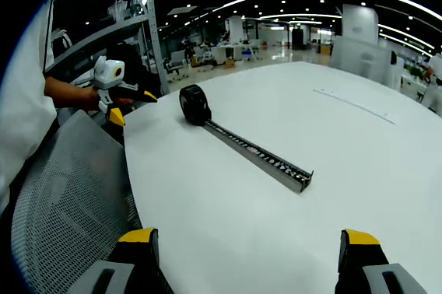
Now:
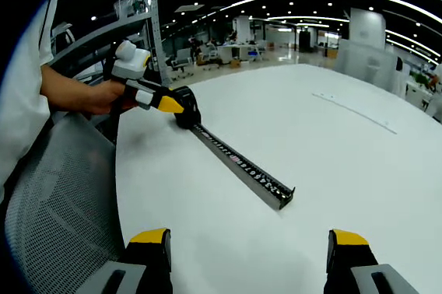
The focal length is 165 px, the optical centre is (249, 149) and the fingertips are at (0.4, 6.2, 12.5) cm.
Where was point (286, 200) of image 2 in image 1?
[306, 182]
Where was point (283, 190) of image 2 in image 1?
[303, 174]
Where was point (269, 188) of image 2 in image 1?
[289, 174]
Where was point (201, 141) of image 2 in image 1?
[214, 136]
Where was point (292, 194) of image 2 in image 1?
[310, 177]
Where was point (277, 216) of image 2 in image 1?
[298, 199]
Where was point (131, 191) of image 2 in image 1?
[149, 188]
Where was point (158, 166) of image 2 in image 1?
[175, 162]
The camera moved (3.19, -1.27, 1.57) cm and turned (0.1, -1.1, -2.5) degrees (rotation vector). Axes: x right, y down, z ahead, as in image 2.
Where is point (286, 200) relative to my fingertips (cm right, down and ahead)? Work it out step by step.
Same point in image 1: (306, 182)
Lens distortion: too large to triangulate
Depth: about 18.1 cm
Right of the camera: about 4.3 cm
Down from the camera: about 5.9 cm
Offset = (right, down, depth) - fingertips = (4.3, 5.9, 18.1) - (0.4, 6.2, 12.5) = (3.9, -0.3, 5.6) cm
Between the fingers? no
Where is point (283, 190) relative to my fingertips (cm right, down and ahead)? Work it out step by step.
Same point in image 1: (303, 174)
Lens distortion: too large to triangulate
Depth: about 19.1 cm
Right of the camera: about 4.1 cm
Down from the camera: about 4.9 cm
Offset = (right, down, depth) - fingertips = (4.1, 4.9, 19.1) - (0.4, 6.2, 12.5) = (3.7, -1.3, 6.6) cm
Between the fingers? no
